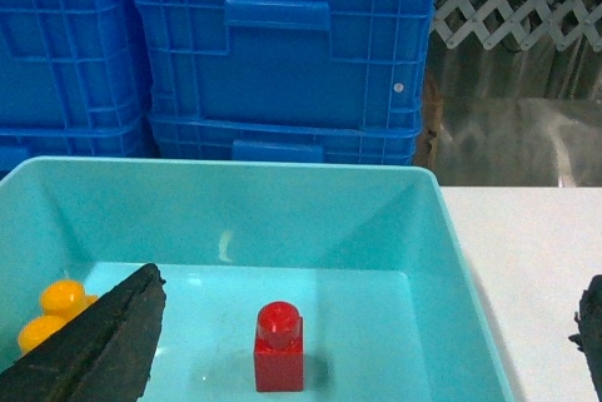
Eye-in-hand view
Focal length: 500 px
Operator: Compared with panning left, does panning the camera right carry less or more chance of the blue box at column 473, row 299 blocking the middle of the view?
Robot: more
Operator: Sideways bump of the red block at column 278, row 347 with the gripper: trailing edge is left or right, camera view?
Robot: right
